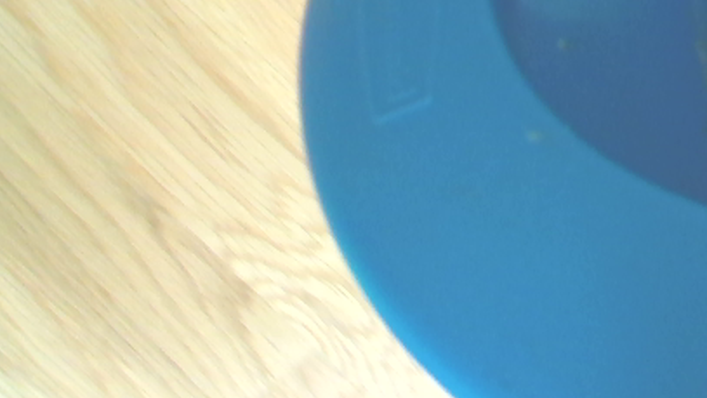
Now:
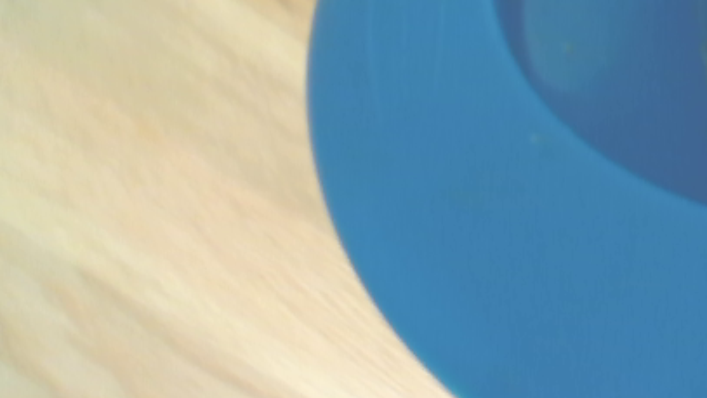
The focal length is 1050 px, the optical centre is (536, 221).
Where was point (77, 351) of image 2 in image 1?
[68, 4]
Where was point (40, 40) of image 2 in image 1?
out of view
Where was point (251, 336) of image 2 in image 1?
[251, 45]
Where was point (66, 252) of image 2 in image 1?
out of view
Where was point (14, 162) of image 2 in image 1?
out of view
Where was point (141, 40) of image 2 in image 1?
out of view
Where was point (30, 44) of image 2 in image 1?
out of view
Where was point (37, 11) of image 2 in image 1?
out of view
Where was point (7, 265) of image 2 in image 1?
out of view
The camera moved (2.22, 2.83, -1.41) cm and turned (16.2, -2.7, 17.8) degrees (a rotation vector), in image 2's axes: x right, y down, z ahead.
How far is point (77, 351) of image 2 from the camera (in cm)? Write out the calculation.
Same point in image 1: (68, 4)
Lens distortion: small
Corrected for the turn = (68, 4) rotated by (-16.2, 2.7, -17.8) degrees = (128, 443)
Shift in y = 443 - 351 = 92 px
Pixels from centre = 443 - 221 = 222 px
Depth = (focal length * move down - pixels from centre * move ahead) / shift = (1050 * 2.83 - 222 * (-1.41)) / 92 = (2971.5 - (-313.02)) / 92 = 3284.52 / 92 = 35.7 cm
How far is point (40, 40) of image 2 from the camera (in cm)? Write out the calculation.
Same point in image 1: out of view, so can't triangulate
Estimated depth ~ 36.1 cm
